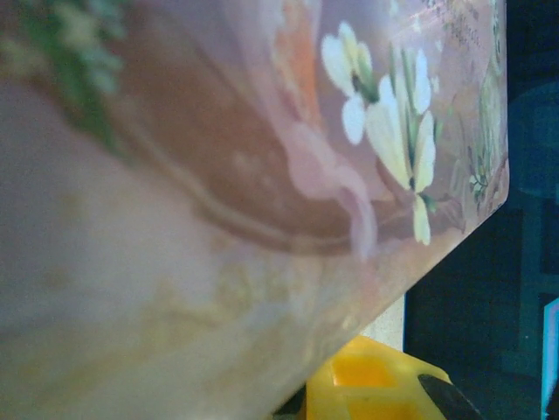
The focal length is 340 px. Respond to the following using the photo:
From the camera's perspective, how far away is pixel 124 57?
0.130ft

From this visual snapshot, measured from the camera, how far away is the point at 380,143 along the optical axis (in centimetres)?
7.6

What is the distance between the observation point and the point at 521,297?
544 mm

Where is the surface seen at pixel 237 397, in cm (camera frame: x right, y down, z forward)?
(-0.7, 3.0, 5.3)

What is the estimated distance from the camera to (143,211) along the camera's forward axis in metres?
0.04

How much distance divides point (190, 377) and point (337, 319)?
32 mm

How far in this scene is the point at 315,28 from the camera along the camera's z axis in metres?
0.06

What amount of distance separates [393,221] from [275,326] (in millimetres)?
40

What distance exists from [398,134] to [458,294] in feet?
2.00

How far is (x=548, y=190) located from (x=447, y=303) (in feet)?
0.80

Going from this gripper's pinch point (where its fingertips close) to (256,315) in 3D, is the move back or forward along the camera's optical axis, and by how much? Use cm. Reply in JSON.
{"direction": "back", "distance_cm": 4.0}

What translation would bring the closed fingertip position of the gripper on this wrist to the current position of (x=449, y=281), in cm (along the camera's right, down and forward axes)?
(30.1, 9.3, 50.8)

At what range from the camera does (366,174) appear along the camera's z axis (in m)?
0.07

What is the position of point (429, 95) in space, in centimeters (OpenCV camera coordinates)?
(4.1, -3.1, 9.2)

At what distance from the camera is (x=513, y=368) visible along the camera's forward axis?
546mm

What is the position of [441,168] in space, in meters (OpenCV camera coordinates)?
(0.047, -0.012, 0.098)

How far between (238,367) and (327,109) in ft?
0.15

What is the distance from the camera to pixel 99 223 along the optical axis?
0.04m

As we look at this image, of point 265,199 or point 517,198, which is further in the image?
point 517,198

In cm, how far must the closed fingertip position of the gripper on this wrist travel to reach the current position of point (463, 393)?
64.8

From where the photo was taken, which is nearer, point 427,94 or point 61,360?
point 61,360

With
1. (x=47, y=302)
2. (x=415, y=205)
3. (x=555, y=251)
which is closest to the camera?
(x=47, y=302)

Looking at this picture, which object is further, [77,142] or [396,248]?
[396,248]

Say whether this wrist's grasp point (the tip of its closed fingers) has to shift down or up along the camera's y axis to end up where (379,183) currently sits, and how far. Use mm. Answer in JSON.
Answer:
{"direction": "up", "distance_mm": 40}

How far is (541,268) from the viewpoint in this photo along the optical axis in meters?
0.53

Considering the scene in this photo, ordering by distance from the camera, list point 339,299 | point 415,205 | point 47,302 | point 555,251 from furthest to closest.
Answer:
point 555,251 → point 415,205 → point 339,299 → point 47,302
